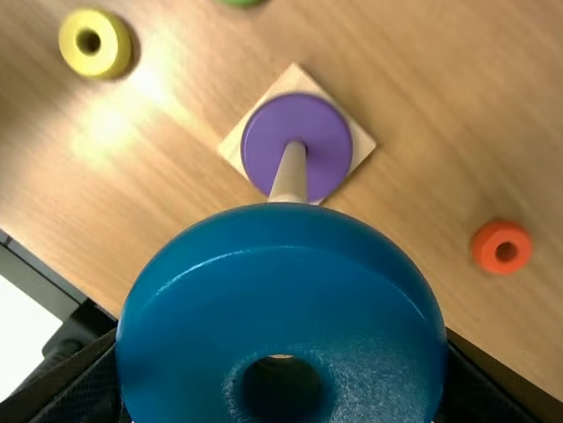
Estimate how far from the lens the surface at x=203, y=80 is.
The surface at x=203, y=80 sits about 12 inches away.
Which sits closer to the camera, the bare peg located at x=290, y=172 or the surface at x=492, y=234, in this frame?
Looks like the bare peg located at x=290, y=172.
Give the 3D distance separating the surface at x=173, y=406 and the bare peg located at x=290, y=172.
About 5 inches, straight-line.
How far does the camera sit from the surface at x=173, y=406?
Close to 3 inches.
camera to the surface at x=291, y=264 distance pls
Approximately 3 inches.
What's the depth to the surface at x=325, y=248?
The depth is 3 inches.
